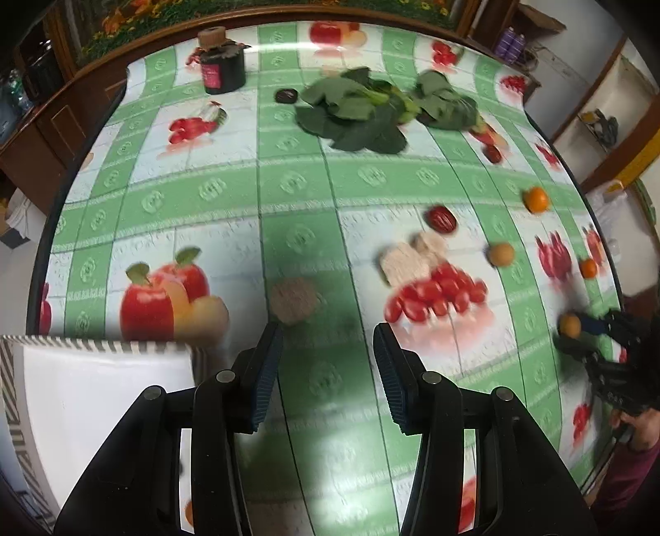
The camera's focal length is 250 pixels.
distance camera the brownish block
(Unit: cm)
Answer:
~16.4 centimeters.
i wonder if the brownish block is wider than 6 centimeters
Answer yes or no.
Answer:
No.
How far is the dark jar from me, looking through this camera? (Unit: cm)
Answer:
~20.3 centimeters.
